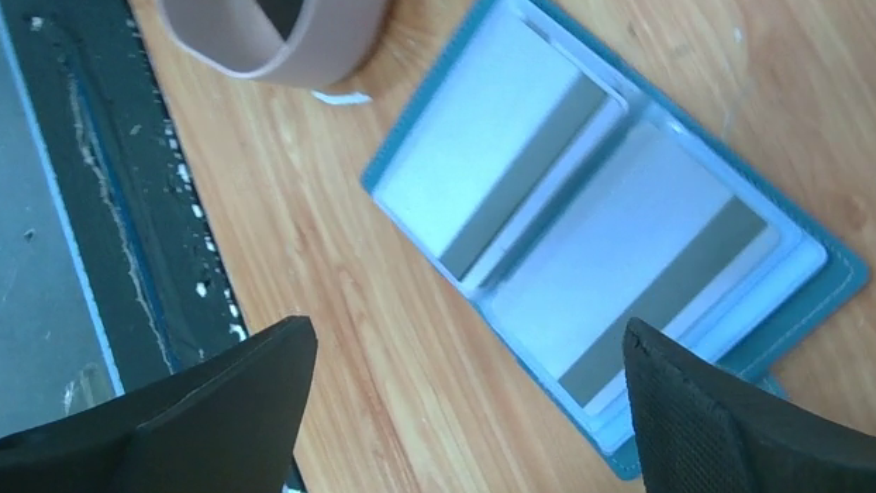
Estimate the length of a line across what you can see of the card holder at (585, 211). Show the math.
True size ~ 9.8 cm
Edge pixels: (503, 339), (689, 117)
Size in the image = sqrt((689 - 503)**2 + (339 - 117)**2) = 290 px
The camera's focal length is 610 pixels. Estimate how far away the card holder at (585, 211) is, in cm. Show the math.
Depth = focal length * true size / size in the image = 610 * 9.8 / 290 = 20.6 cm
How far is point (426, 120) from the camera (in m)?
0.225
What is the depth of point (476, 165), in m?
0.215
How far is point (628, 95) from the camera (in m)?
0.192
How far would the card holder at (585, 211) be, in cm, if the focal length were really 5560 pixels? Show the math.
Depth = focal length * true size / size in the image = 5560 * 9.8 / 290 = 187.9 cm
